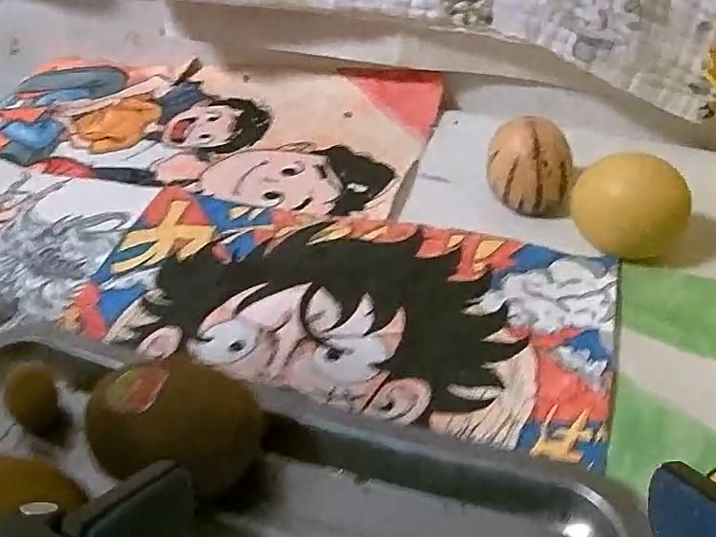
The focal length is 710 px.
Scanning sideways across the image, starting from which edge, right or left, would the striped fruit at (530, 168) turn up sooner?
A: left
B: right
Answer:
B
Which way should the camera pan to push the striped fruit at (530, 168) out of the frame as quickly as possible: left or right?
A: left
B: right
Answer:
A
